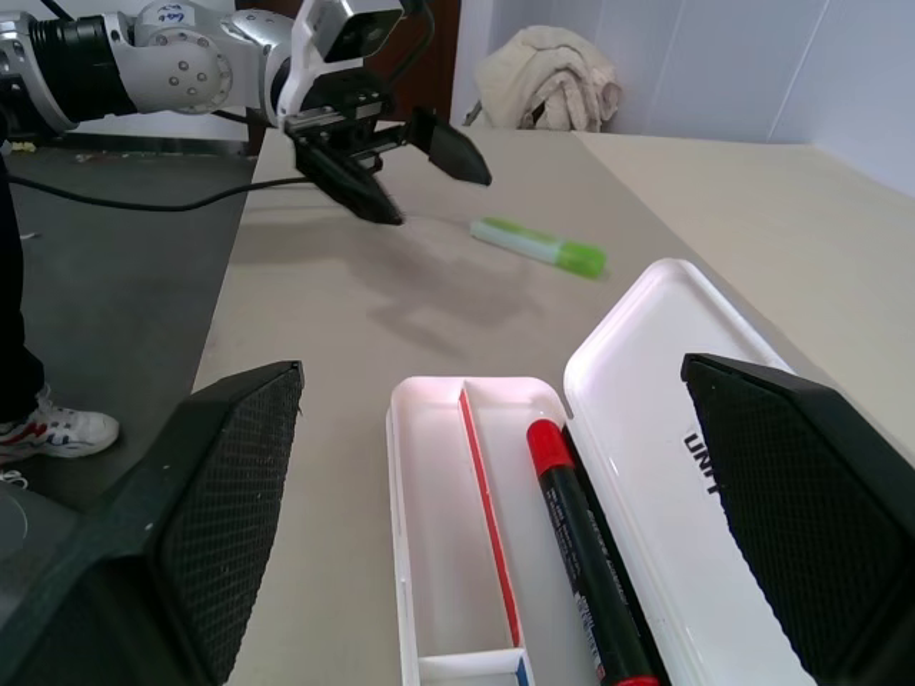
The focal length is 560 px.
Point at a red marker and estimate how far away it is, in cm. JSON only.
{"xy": [621, 660], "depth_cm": 18.5}
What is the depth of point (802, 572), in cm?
7.0
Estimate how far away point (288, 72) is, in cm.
33.7
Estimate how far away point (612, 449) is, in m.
0.258
